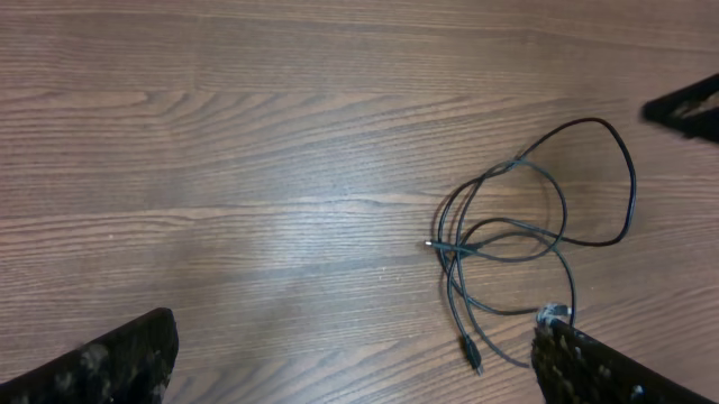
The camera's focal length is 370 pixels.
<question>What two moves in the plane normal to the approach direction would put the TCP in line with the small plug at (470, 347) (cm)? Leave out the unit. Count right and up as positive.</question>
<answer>12.4, -25.6</answer>
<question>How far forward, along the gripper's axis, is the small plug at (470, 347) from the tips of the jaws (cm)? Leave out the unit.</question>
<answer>22.7</answer>
